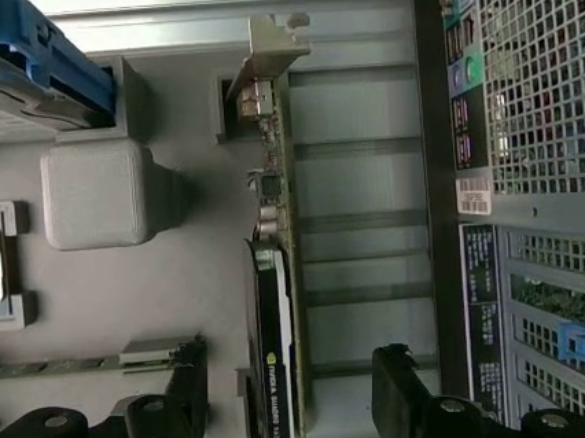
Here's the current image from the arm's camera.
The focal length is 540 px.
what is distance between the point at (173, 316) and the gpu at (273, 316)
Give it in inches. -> Roughly 3.7 inches.
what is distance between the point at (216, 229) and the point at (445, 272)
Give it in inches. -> Roughly 4.8 inches.
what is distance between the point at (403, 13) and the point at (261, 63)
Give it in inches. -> Roughly 5.7 inches.
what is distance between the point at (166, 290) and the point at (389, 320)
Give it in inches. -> Roughly 4.8 inches.
